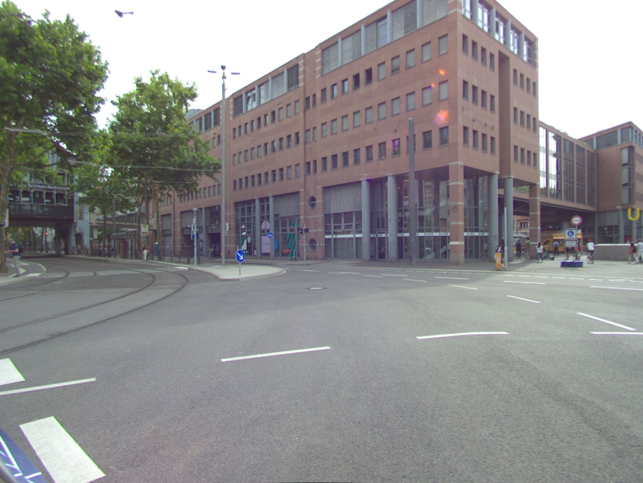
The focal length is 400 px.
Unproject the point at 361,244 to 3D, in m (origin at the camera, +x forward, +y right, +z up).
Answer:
(34.79, 3.48, -0.28)

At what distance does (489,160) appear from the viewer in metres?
30.6

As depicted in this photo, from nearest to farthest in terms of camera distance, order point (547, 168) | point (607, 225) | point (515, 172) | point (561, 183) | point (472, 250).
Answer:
point (515, 172), point (472, 250), point (547, 168), point (561, 183), point (607, 225)

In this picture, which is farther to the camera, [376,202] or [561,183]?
[561,183]

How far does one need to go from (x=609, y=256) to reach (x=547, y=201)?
1932cm

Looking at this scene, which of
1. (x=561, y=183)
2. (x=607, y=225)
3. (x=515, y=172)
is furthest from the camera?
(x=607, y=225)

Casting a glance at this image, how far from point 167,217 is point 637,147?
78.3 meters

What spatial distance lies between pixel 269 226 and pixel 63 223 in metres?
34.0

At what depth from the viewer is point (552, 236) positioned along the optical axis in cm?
6152

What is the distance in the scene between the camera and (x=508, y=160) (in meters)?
33.3

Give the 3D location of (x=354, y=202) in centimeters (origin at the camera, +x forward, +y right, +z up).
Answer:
(3489, 286, 328)

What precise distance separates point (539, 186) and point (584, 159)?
37.0m

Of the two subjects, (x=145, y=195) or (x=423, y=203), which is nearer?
(x=423, y=203)

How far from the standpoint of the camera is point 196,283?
57.8 feet

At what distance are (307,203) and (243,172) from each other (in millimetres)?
12656

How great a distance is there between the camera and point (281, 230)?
4332cm

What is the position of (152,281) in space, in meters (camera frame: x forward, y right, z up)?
(19.55, -8.28, -1.87)

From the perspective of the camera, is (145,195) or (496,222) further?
(145,195)

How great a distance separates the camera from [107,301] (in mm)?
11892

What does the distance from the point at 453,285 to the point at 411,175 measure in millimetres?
14637

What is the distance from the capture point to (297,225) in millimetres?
40978

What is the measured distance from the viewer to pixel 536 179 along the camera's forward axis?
3679 centimetres

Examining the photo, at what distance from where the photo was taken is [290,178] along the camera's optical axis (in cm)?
4140
